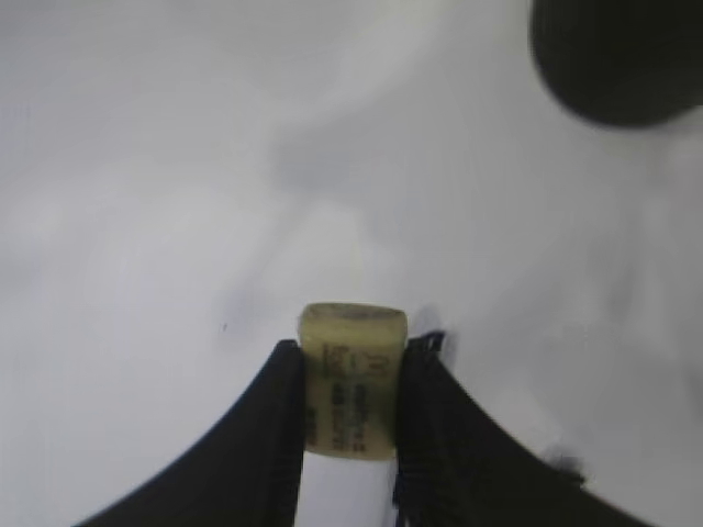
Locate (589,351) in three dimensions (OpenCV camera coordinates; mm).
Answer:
(96, 45, 222)

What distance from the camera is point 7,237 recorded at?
0.772ft

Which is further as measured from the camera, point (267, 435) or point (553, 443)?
point (553, 443)

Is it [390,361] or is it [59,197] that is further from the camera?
[59,197]

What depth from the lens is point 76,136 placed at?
23.4 cm

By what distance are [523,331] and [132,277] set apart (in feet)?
0.546

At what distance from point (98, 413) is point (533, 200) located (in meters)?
0.205

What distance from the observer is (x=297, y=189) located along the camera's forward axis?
229 mm

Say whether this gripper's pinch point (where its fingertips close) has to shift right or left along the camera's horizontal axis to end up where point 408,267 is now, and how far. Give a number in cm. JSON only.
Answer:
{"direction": "right", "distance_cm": 2.4}

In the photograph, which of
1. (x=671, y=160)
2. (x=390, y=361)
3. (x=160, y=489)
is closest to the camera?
(x=160, y=489)

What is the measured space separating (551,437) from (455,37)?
16.9 cm

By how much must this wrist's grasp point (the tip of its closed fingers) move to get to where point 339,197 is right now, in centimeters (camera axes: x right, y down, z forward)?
(-0.5, -4.5, 10.7)

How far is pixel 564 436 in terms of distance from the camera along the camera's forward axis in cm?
22.2

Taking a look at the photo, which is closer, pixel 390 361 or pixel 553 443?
pixel 390 361

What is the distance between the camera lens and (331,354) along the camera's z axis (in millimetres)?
108

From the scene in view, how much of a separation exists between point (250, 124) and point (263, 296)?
0.242 ft

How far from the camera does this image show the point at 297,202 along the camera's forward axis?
0.751ft

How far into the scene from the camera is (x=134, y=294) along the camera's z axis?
232mm

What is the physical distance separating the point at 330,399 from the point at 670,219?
178mm

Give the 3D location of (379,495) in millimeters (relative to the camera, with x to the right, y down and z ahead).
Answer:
(11, 105, 225)

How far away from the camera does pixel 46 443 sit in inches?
9.18

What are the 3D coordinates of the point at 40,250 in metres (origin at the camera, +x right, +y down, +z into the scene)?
(-0.135, 0.004, 0.234)

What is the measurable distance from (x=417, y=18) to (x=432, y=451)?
193 mm

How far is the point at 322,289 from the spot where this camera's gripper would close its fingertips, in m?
0.108

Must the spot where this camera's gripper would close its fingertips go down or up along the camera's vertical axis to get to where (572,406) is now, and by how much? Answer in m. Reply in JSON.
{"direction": "down", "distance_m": 0.042}

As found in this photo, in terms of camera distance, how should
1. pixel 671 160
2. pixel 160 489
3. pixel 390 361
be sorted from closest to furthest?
pixel 160 489, pixel 390 361, pixel 671 160

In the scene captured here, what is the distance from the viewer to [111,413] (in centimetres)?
23.2
